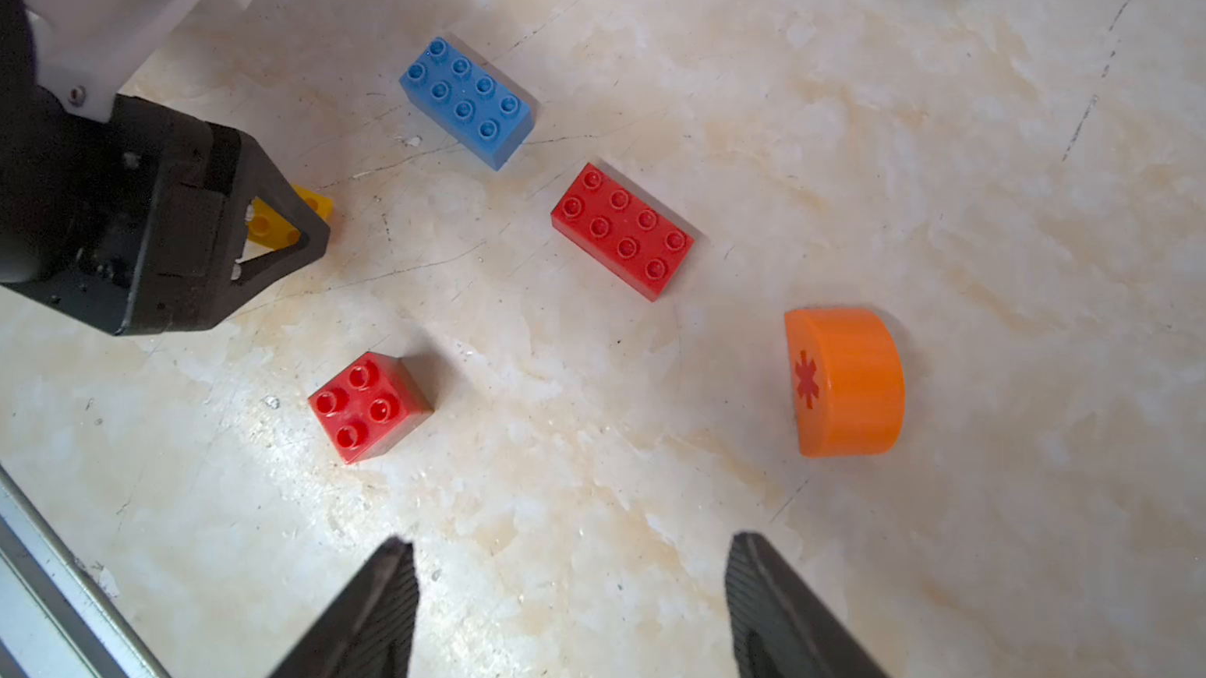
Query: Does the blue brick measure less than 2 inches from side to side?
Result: Yes.
